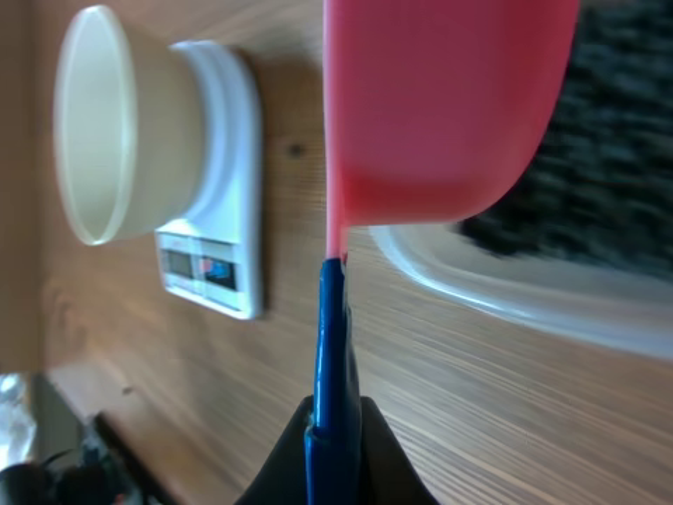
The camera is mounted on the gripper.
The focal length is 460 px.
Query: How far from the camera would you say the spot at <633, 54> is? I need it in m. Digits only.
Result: 0.142
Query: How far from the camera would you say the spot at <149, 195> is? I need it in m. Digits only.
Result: 0.304
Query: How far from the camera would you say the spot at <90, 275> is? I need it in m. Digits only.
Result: 0.712
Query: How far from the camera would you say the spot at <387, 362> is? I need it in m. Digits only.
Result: 0.275
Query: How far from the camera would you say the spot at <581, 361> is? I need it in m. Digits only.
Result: 0.195
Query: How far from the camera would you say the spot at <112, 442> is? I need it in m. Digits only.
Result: 0.674
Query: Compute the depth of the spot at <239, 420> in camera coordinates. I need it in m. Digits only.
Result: 0.409
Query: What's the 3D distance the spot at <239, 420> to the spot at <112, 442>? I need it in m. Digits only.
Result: 0.384
